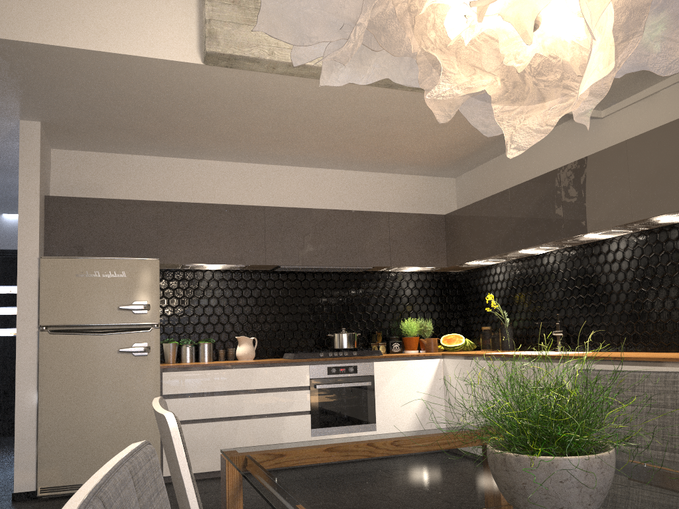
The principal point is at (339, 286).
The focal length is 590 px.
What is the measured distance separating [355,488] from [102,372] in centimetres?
345

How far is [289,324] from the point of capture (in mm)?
5504

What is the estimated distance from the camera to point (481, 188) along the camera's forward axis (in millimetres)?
5843

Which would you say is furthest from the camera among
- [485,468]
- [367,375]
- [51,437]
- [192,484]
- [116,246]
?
[367,375]

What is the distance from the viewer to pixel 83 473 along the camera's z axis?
4.16 m

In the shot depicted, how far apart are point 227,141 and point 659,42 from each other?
13.1 ft

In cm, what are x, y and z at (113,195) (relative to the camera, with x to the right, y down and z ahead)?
(-196, -79, 509)

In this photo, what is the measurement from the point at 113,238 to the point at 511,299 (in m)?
3.48

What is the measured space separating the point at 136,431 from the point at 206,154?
8.03ft

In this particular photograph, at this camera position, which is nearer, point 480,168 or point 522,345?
point 522,345

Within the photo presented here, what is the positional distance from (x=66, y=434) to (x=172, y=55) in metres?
2.68

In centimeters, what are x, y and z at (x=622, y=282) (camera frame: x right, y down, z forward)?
(201, -3, 417)

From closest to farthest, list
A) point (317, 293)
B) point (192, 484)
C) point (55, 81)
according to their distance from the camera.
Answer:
point (192, 484)
point (55, 81)
point (317, 293)

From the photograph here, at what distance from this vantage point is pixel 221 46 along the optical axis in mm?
3406

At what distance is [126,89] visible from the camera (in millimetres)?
3852

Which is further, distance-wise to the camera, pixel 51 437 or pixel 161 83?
pixel 51 437

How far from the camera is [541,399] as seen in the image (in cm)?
111

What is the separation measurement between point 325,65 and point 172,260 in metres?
3.62

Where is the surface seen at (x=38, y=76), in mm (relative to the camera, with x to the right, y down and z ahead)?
(-1864, -1301, 3632)

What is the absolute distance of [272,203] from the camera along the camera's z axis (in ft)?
18.3

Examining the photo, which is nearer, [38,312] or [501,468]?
[501,468]

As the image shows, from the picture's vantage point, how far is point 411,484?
4.30ft

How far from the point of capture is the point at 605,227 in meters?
3.87
